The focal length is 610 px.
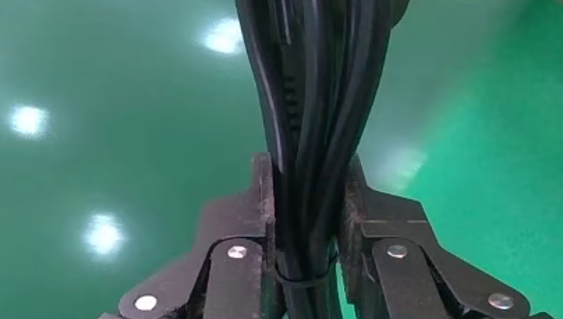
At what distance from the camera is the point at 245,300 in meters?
0.105

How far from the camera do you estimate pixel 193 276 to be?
0.378 ft

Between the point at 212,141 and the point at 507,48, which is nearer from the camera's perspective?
the point at 507,48

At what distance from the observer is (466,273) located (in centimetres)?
11.6

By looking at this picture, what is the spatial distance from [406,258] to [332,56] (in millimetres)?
46

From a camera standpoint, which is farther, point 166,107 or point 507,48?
point 166,107

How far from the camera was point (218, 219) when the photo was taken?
13.4 centimetres

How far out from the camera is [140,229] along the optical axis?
51.5 cm

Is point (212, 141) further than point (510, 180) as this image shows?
Yes

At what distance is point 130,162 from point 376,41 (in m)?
0.436

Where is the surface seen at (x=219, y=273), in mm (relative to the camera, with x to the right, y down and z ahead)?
(-12, 21, 112)

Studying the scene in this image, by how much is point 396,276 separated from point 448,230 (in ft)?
0.916

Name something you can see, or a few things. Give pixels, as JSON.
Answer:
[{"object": "power cord", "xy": [305, 9]}]

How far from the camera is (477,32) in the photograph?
38.8cm

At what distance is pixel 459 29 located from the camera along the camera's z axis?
0.395m

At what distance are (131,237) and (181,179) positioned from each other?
0.237ft

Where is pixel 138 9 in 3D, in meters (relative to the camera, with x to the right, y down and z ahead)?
(-0.131, -0.138, 0.556)

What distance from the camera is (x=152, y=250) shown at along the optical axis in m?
0.504
